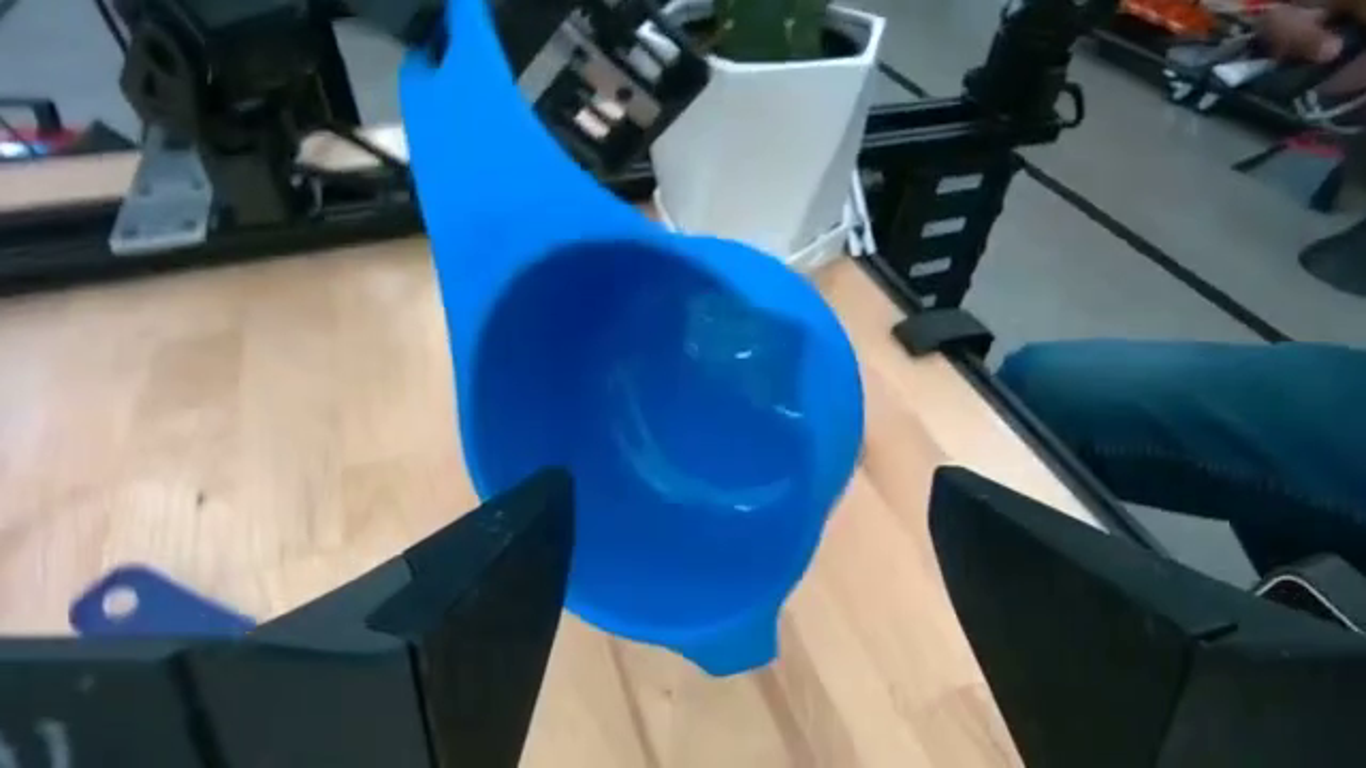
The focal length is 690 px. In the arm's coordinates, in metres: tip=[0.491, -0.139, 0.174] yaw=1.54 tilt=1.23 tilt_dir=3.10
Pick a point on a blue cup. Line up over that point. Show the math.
Blue cup: at (656, 365)
Where the gripper would land: (737, 613)
Gap right in the image ≈ -0.017 m
Gap up in the image ≈ 0.049 m
Image right, in the arm's axes = (cos(yaw), sin(yaw)) = (cos(1.54), sin(1.54)) = (0.031, 1.000)
Image up, in the arm's axes = (-sin(yaw), cos(yaw)) = (-1.000, 0.031)
Move = gap right × image right + gap up × image up = -0.017 × (0.031, 1.000) + 0.049 × (-1.000, 0.031) = (-0.050, -0.015) m
Target = tip + move = (0.491, -0.139) + (-0.050, -0.015) = (0.441, -0.154) m
Length of the move = √((-0.050)² + (-0.015)²) = 0.052 m
Lined up to begin with (within 0.02 m)? 0.052 ≥ 0.02, so no
